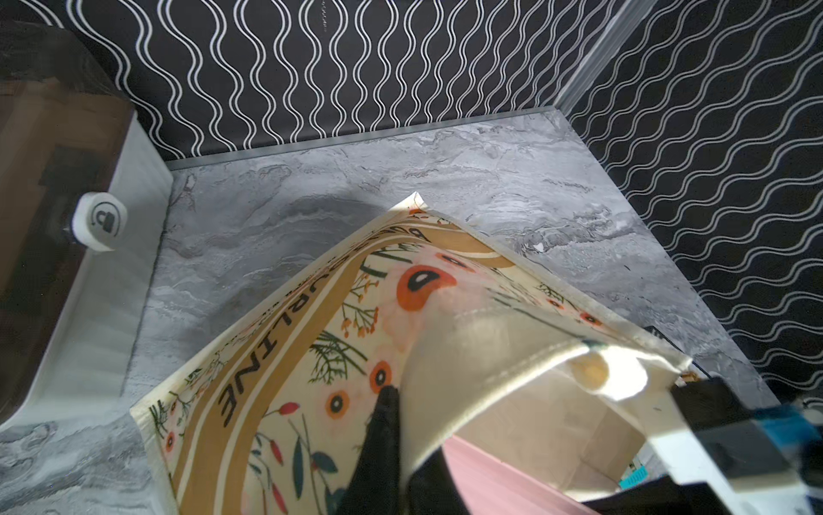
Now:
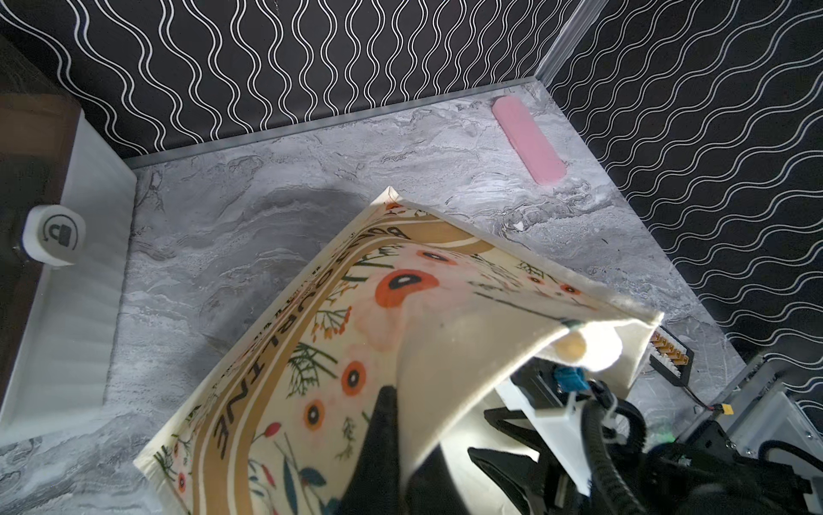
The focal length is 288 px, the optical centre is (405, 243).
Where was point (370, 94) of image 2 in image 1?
[395, 114]
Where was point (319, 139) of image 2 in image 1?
[345, 153]
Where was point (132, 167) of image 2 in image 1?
[170, 169]
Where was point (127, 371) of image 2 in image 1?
[147, 364]
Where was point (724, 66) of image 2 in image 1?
[748, 99]
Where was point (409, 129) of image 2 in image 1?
[432, 148]
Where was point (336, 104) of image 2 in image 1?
[363, 122]
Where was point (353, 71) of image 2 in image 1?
[381, 92]
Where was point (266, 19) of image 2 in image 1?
[307, 39]
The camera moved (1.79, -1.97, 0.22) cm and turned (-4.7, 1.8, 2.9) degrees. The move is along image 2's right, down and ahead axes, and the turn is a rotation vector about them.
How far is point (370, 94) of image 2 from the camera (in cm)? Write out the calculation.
Same point in image 1: (395, 114)
Lens distortion: small, but non-square pixels can throw off triangulation
Estimated depth ≈ 57.6 cm
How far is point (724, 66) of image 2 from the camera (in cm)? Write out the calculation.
Same point in image 1: (748, 99)
Lens distortion: small, but non-square pixels can throw off triangulation
Estimated depth ≈ 48.2 cm
